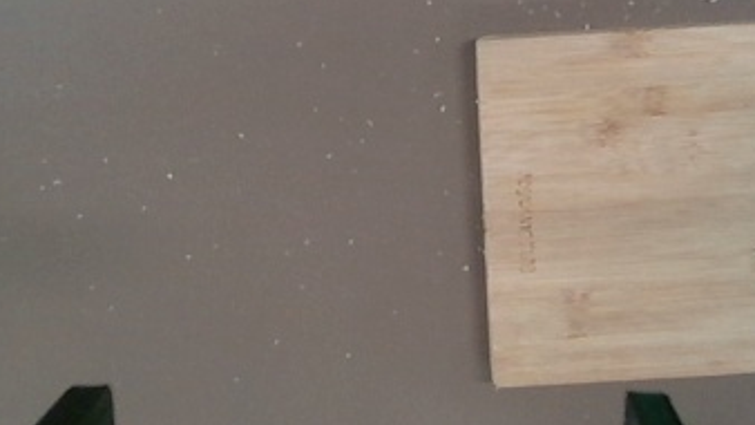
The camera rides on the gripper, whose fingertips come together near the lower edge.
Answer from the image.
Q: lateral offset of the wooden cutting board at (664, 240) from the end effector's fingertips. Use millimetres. About 164 millimetres to the right.
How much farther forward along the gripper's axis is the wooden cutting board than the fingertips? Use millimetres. Approximately 390 millimetres.
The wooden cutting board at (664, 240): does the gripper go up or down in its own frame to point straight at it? Move down.
